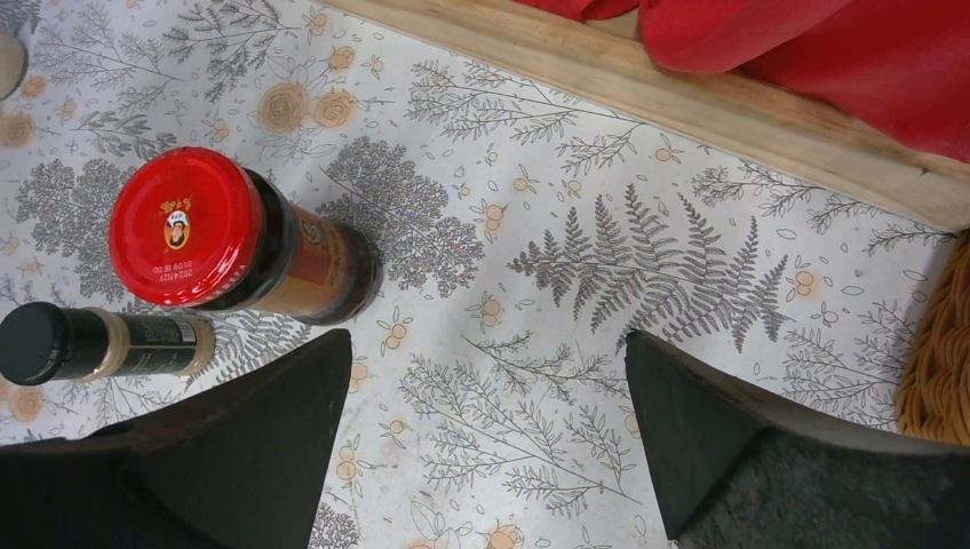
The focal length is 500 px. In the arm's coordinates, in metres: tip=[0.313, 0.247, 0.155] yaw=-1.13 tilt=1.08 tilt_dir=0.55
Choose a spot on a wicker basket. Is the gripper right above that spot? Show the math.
Wicker basket: pixel (935, 389)
Where the gripper would land: (537, 355)
Error right in the picture: about 0.189 m
Error up in the picture: about -0.017 m
Picture right, in the arm's axes = (cos(yaw), sin(yaw)) = (cos(-1.13), sin(-1.13)) = (0.427, -0.904)
Picture up, in the arm's axes = (-sin(yaw), cos(yaw)) = (0.904, 0.427)
Move = error right * picture right + error up * picture up = 0.189 * (0.427, -0.904) + (-0.017) * (0.904, 0.427) = (0.065, -0.178) m
Target = tip + move = (0.313, 0.247) + (0.065, -0.178) = (0.378, 0.069) m
Distance to move = sqrt(0.065^2 + (-0.178)^2) = 0.189 m
Lined up (within 0.02 m)? 0.189 >= 0.02, so no
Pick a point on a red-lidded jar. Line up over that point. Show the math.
Red-lidded jar: pixel (216, 246)
Where the gripper would land: (537, 355)
Error right in the picture: about -0.109 m
Error up in the picture: about 0.037 m
Picture right, in the arm's axes = (cos(yaw), sin(yaw)) = (cos(-1.13), sin(-1.13)) = (0.427, -0.904)
Picture up, in the arm's axes = (-sin(yaw), cos(yaw)) = (0.904, 0.427)
Move = error right * picture right + error up * picture up = -0.109 * (0.427, -0.904) + 0.037 * (0.904, 0.427) = (-0.013, 0.114) m
Target = tip + move = (0.313, 0.247) + (-0.013, 0.114) = (0.300, 0.361) m
Distance to move = sqrt((-0.013)^2 + 0.114^2) = 0.115 m
Lined up before moving (within 0.02 m)? 0.115 >= 0.02, so no
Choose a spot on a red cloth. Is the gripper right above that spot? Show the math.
Red cloth: pixel (867, 54)
Where the gripper would land: (537, 355)
Error right in the picture: about 0.133 m
Error up in the picture: about 0.104 m
Picture right, in the arm's axes = (cos(yaw), sin(yaw)) = (cos(-1.13), sin(-1.13)) = (0.427, -0.904)
Picture up, in the arm's axes = (-sin(yaw), cos(yaw)) = (0.904, 0.427)
Move = error right * picture right + error up * picture up = 0.133 * (0.427, -0.904) + 0.104 * (0.904, 0.427) = (0.151, -0.076) m
Target = tip + move = (0.313, 0.247) + (0.151, -0.076) = (0.464, 0.171) m
Distance to move = sqrt(0.151^2 + (-0.076)^2) = 0.169 m
Lined up (within 0.02 m)? 0.169 >= 0.02, so no
